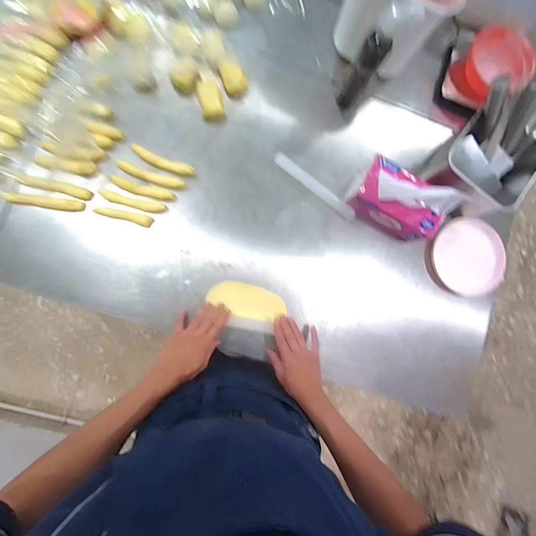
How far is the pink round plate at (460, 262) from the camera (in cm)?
66.2
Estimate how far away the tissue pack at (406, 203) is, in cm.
59.2
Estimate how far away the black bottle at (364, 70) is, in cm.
58.2
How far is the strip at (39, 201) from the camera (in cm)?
56.7
